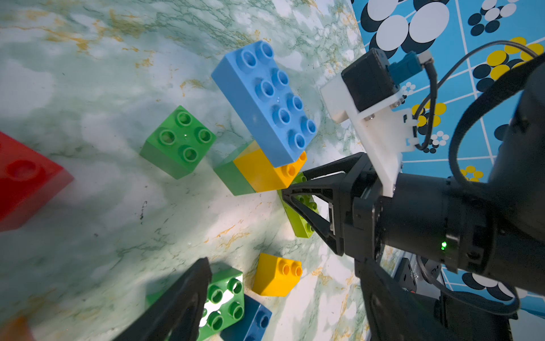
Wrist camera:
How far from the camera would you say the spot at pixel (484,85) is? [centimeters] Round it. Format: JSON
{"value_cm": 42}
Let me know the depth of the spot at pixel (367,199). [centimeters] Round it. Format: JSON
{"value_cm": 13}
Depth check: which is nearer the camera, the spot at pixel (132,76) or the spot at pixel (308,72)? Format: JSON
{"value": "spot at pixel (132,76)"}
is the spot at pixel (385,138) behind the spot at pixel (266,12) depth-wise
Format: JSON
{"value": false}
